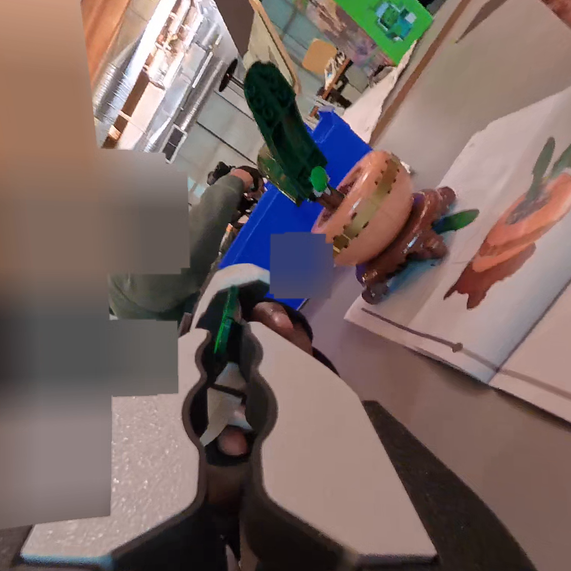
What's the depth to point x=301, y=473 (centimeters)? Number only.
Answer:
7.2
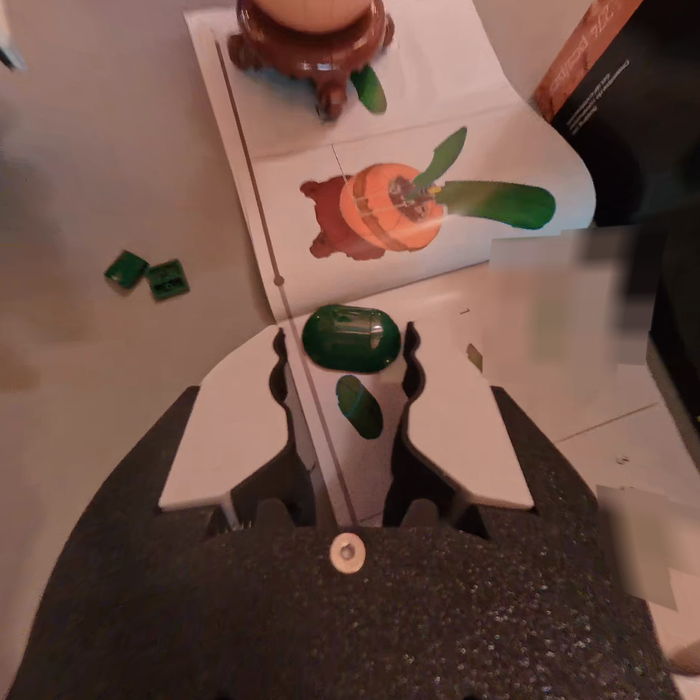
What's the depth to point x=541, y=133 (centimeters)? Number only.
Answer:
16.3
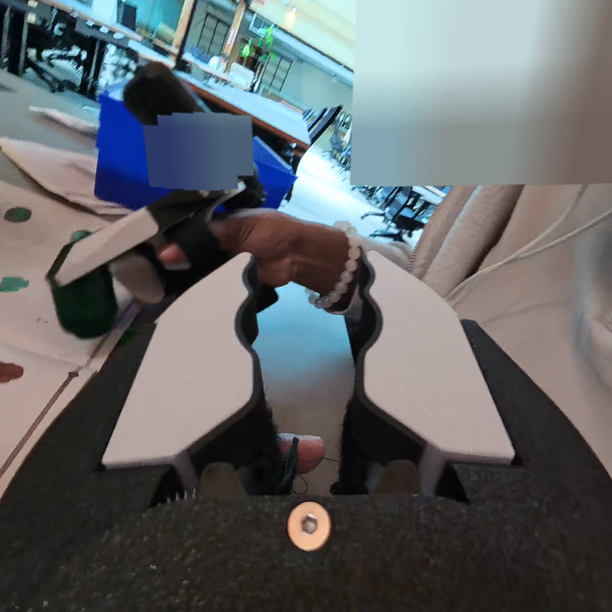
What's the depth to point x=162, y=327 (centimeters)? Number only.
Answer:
9.3
